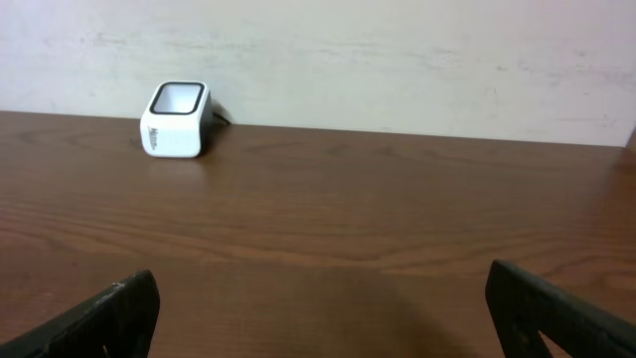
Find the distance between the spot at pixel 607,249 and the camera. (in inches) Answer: Roughly 13.8 inches
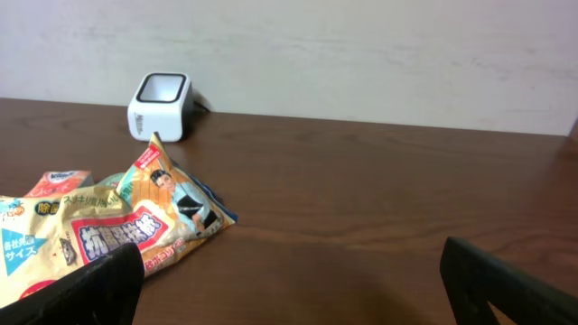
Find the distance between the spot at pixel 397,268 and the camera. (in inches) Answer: Roughly 11.4 inches
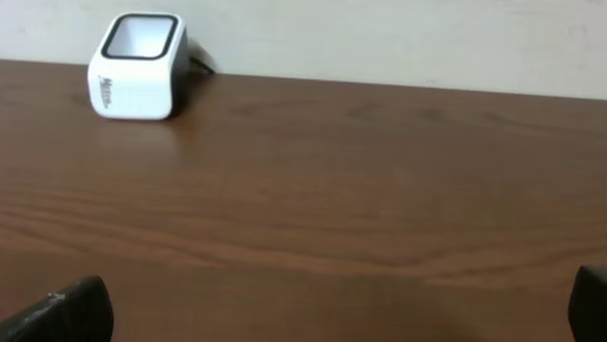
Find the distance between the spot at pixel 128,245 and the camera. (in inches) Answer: Roughly 13.4 inches
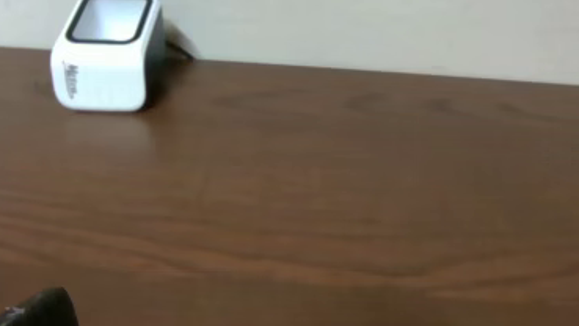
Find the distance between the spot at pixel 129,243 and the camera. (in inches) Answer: Roughly 13.7 inches
